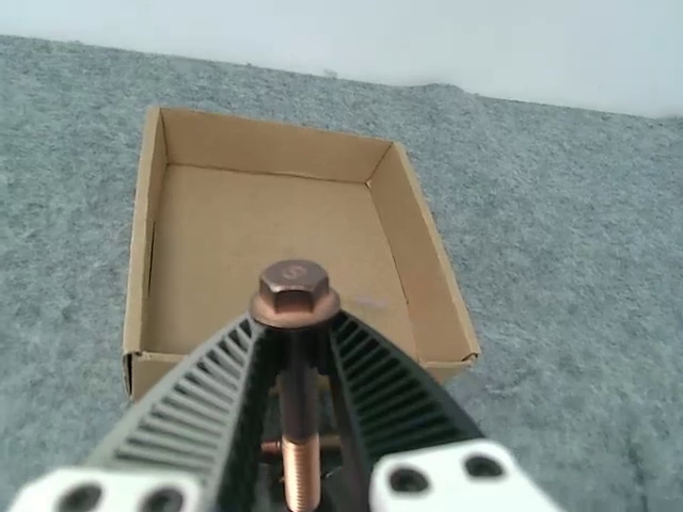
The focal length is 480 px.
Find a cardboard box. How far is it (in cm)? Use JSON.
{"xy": [240, 194], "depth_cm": 30.4}
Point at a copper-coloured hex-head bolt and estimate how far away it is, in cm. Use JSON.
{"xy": [295, 298], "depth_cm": 10.2}
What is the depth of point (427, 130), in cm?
41.5
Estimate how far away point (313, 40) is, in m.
0.420
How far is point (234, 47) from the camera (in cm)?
41.0
